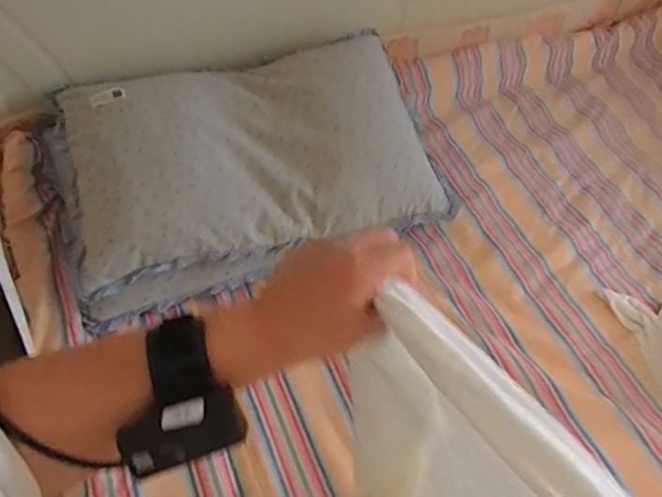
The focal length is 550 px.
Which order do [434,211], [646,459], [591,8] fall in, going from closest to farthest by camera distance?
1. [646,459]
2. [434,211]
3. [591,8]

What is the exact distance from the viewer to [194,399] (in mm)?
315

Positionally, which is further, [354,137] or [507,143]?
[507,143]

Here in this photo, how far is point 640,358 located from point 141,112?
99.6 cm

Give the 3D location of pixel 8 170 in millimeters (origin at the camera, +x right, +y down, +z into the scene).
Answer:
(-599, -146, 1014)

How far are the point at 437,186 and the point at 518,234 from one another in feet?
0.783

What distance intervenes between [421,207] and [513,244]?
0.763ft

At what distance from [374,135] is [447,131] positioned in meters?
0.361

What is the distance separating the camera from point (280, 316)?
355 millimetres

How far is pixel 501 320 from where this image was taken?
3.401ft

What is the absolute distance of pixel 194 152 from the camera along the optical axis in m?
0.959

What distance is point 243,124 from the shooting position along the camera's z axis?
1019mm

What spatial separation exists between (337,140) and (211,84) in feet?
0.866

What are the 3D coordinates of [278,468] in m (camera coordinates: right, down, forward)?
(-0.083, 0.350, 0.868)

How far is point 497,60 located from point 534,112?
6.77 inches

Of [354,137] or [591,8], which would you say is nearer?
[354,137]

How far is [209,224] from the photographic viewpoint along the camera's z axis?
3.021 ft

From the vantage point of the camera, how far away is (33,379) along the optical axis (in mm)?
325

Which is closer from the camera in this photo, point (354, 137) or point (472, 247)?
point (354, 137)

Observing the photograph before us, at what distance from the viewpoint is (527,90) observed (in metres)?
1.415

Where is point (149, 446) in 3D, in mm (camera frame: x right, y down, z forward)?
(-103, 112, 309)

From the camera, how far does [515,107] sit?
1.390 meters

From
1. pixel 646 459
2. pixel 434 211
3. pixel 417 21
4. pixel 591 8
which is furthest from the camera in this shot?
pixel 591 8
